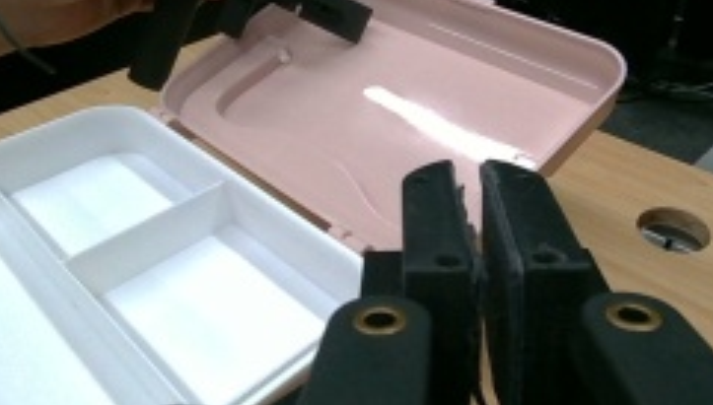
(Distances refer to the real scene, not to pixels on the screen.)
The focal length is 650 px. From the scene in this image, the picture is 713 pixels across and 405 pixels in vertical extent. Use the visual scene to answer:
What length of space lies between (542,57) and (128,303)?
0.238 meters

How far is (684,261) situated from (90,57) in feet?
3.799

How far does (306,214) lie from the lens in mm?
314

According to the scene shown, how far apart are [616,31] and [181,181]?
1.941m

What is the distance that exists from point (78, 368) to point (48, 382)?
0.010 metres

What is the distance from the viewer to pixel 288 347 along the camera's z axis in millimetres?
248

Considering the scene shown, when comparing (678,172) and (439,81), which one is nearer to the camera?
(439,81)

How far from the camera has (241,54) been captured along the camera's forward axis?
0.400 metres

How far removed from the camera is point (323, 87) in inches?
14.82

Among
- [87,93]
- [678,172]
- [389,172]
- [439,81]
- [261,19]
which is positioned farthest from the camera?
[87,93]

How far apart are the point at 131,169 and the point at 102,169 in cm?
1.5

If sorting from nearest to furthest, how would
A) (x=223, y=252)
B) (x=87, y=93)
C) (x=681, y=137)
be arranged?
(x=223, y=252), (x=87, y=93), (x=681, y=137)

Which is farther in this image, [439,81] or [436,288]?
[439,81]

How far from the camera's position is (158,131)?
33.5 cm

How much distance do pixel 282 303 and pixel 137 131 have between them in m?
0.142

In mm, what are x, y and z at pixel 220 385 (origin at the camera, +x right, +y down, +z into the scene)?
(-47, 65, 236)

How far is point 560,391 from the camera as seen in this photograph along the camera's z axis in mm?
74

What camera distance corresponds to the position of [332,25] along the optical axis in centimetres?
37.8

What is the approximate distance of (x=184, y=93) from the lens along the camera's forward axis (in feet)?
1.258

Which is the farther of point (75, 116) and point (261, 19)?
point (261, 19)

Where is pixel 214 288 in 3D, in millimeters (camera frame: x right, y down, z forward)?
(-58, 35, 275)

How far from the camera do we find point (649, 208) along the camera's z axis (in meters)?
0.453

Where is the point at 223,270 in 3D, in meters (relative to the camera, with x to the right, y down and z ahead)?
(-0.056, 0.029, 0.282)
